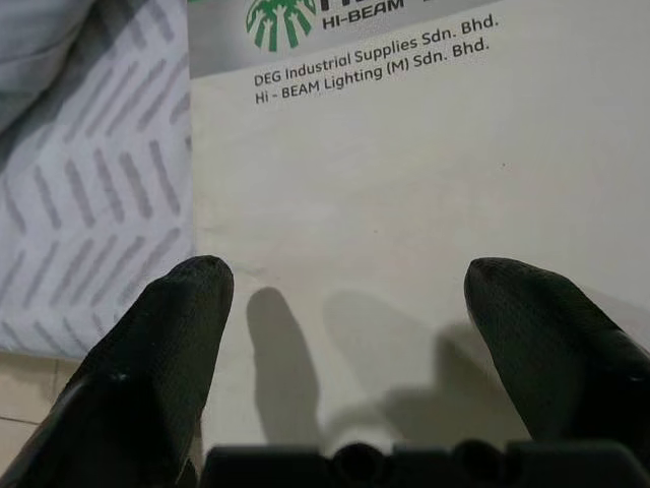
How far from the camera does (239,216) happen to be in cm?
13.7

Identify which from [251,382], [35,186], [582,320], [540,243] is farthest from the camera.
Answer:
[35,186]

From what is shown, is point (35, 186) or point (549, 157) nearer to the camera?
point (549, 157)

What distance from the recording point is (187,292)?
0.08 meters

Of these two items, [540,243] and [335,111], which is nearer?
[540,243]

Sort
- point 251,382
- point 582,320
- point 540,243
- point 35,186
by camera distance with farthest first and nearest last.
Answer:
point 35,186 → point 251,382 → point 540,243 → point 582,320

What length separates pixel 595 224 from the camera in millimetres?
105

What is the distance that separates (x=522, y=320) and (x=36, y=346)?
0.19m

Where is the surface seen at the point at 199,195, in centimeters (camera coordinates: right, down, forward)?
(-4.4, -1.6, 14.3)

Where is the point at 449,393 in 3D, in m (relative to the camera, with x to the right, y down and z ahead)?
(0.033, 0.041, 0.111)

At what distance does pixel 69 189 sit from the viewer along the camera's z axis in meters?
0.17

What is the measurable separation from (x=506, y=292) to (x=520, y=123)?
56mm

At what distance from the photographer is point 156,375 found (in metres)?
0.06

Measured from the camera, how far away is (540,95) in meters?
0.12

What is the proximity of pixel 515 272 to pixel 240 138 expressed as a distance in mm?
97

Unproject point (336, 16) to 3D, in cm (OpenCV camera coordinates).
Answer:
(0.4, -7.4, 13.6)

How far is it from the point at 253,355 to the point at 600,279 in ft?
0.33

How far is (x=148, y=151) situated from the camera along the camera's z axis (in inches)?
6.05

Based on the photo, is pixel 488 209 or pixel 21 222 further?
pixel 21 222

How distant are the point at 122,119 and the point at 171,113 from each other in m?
0.02

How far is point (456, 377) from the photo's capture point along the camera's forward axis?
111mm

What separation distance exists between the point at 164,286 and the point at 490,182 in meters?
0.09

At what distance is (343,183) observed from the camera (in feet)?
0.42
